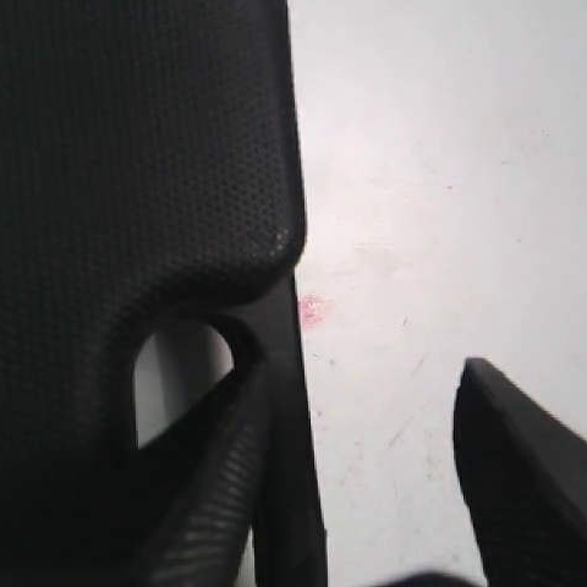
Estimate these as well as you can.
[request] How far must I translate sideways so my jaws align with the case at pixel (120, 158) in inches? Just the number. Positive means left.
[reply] +1.8
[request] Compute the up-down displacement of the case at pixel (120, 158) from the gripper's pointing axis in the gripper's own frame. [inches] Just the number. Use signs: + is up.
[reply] +2.0
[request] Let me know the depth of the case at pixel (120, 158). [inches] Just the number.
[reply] 4.4
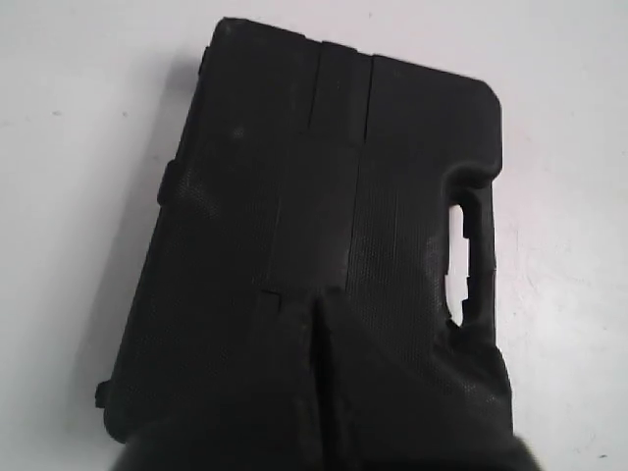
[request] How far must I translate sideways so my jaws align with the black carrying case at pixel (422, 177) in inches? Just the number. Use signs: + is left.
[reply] -2.7
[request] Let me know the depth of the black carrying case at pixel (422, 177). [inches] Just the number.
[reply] 12.3
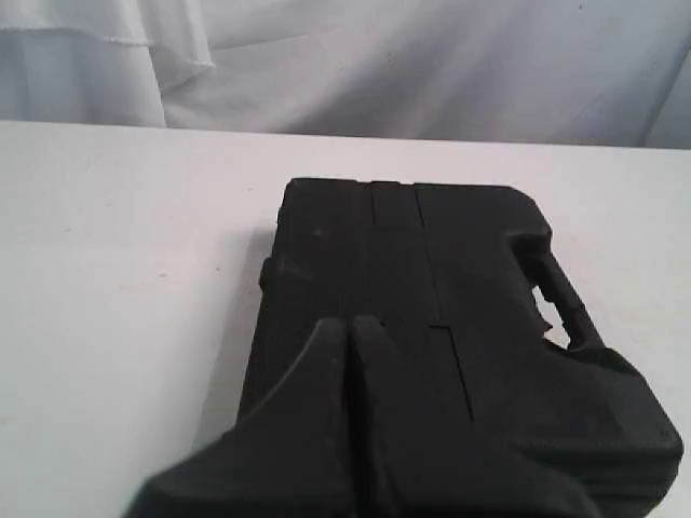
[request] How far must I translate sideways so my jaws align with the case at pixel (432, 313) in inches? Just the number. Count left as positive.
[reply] -2.0
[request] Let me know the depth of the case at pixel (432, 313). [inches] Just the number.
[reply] 12.2
